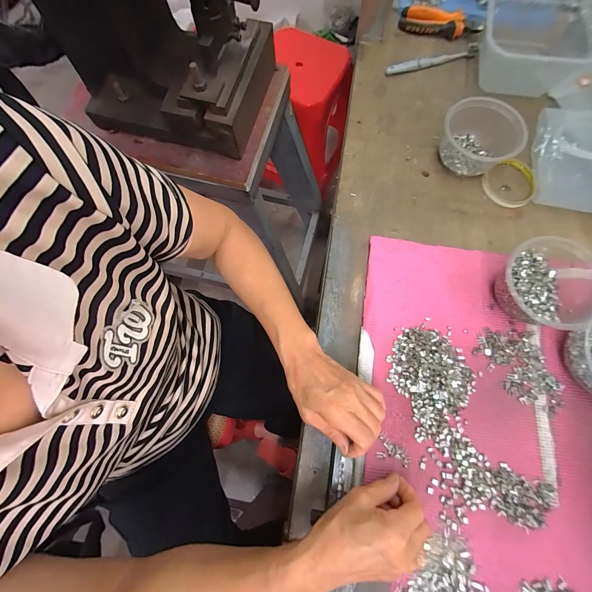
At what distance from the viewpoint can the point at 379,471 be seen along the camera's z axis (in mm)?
327

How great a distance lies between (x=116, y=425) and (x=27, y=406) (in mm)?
93

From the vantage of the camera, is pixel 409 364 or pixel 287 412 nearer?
pixel 409 364

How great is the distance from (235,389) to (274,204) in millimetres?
833

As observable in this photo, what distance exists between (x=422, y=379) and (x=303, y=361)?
0.522ft

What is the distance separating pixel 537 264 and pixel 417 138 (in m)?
0.275

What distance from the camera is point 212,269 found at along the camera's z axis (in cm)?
104.0

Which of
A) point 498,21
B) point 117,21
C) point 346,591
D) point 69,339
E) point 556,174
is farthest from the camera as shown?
point 498,21

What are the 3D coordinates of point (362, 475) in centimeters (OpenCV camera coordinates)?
(7.9, 21.3, 32.8)

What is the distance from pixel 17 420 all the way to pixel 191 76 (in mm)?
467

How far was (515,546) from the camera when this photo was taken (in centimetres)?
30.7

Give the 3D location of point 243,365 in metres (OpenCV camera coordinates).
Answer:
(-0.112, 0.150, 0.593)

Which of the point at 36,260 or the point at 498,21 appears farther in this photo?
the point at 498,21

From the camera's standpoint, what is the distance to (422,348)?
1.178 ft

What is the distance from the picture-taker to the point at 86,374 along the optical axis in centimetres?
22.5

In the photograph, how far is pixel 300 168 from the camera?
2.666 ft

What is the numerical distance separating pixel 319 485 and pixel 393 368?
0.170m

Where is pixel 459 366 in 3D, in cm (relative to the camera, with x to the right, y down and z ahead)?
(20.9, 9.0, 35.3)

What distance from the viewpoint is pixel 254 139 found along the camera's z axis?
518 mm

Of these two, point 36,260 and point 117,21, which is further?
point 117,21

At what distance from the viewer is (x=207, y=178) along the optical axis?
50.8cm

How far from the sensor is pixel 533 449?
335mm

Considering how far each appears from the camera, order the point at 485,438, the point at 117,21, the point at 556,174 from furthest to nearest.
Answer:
1. the point at 556,174
2. the point at 117,21
3. the point at 485,438
